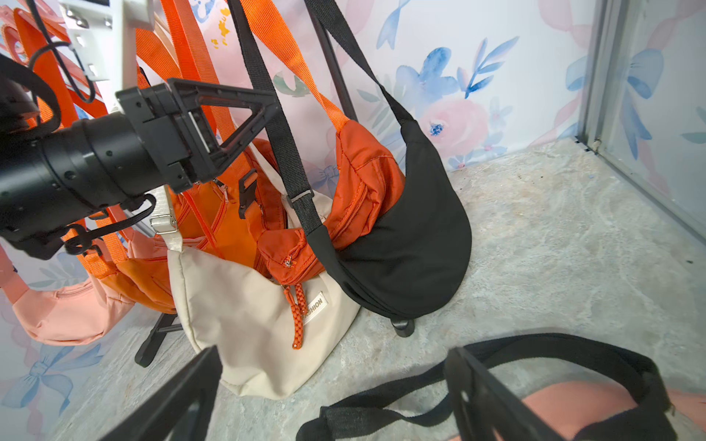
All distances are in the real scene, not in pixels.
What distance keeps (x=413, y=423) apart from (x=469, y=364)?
0.875 feet

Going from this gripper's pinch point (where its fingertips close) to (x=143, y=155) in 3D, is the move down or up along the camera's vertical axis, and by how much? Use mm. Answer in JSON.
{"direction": "up", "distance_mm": 94}

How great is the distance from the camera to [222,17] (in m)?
0.450

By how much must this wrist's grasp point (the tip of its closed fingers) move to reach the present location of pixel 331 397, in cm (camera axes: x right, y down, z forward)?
(-0.8, 17.2, 23.9)

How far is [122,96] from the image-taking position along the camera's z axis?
150 millimetres

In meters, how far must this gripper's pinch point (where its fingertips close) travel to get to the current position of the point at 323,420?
0.206

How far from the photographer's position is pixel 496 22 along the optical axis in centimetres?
40.2

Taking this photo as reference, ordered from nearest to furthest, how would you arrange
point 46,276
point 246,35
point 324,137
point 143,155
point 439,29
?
1. point 143,155
2. point 246,35
3. point 439,29
4. point 324,137
5. point 46,276

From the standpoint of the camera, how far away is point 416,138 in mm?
335

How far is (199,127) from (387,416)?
1.032ft

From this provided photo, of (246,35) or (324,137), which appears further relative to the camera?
(324,137)

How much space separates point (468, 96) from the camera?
1.551 ft

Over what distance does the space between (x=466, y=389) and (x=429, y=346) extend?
0.278 meters

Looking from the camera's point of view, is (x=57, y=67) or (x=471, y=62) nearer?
(x=57, y=67)

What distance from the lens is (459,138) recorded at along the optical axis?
52.3 cm

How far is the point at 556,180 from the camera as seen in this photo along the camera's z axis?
414mm

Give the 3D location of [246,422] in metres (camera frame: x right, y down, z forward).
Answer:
(-0.132, 0.275, 0.361)

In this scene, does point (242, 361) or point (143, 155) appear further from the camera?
point (242, 361)

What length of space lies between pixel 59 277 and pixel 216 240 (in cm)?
60.5

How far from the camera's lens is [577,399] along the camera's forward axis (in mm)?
218

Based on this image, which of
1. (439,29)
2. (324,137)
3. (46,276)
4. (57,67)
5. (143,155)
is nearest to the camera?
(143,155)

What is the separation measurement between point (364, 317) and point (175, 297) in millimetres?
267

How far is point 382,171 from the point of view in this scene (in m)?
0.318

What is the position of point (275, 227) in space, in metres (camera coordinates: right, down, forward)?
(-0.110, 0.011, 0.435)

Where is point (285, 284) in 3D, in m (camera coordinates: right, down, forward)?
(-0.082, 0.094, 0.390)

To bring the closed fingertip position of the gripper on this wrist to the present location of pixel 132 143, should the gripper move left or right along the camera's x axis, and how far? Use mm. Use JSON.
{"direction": "left", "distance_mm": 143}

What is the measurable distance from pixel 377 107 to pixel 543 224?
348 millimetres
